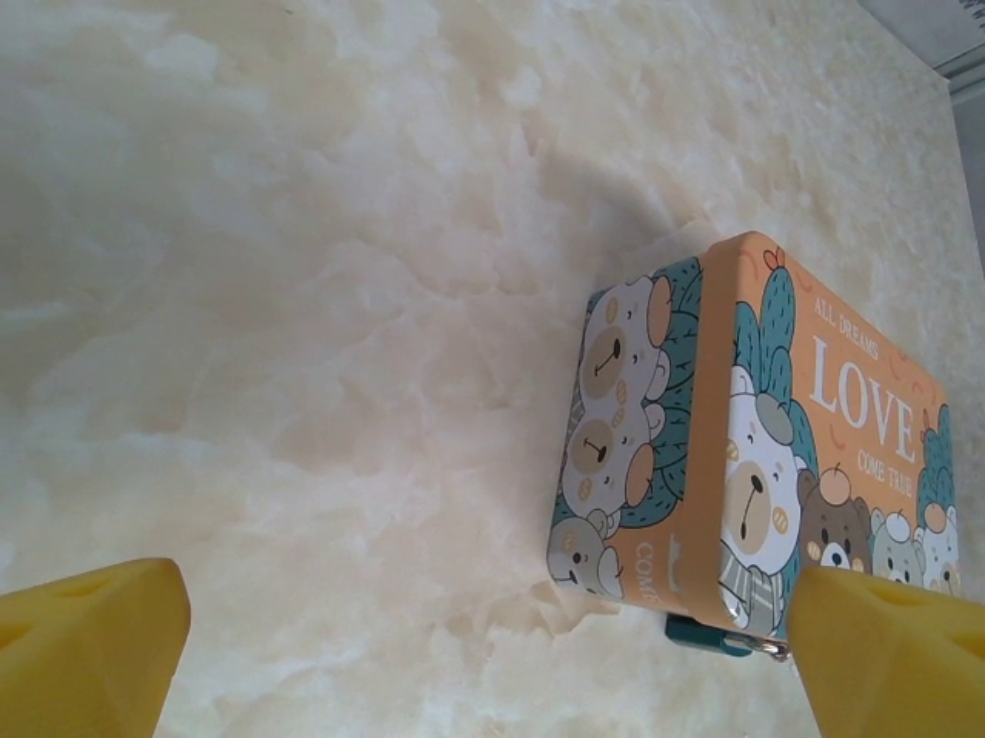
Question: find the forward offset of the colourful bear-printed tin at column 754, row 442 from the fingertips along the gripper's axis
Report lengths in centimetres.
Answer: 8.6

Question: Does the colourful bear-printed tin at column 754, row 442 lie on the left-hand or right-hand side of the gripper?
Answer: right

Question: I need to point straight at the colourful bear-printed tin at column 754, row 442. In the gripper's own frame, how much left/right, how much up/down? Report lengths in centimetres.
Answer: 8.1 to the right, then 2.6 down

